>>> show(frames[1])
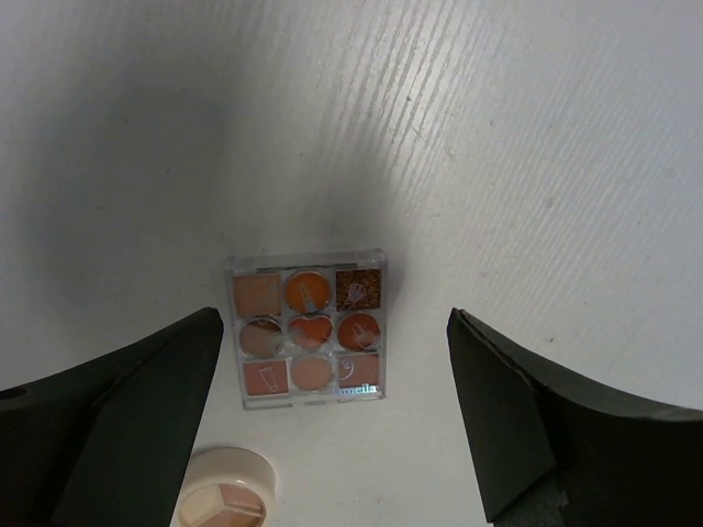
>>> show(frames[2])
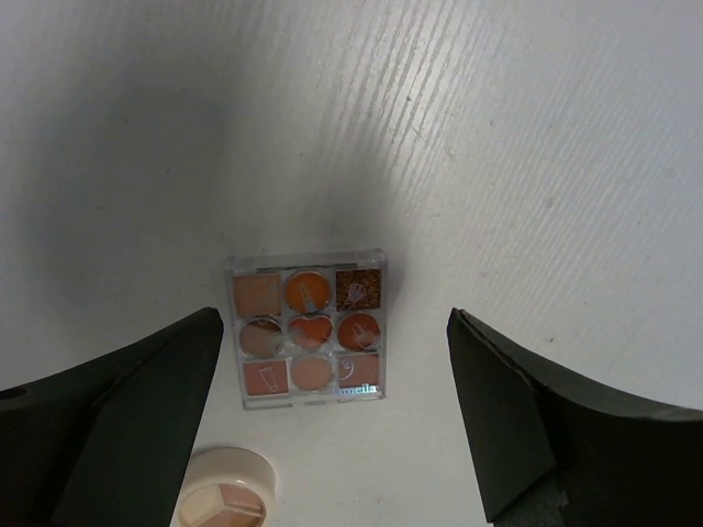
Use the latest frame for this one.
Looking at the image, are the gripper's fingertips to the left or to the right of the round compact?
right

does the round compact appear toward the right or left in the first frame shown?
left

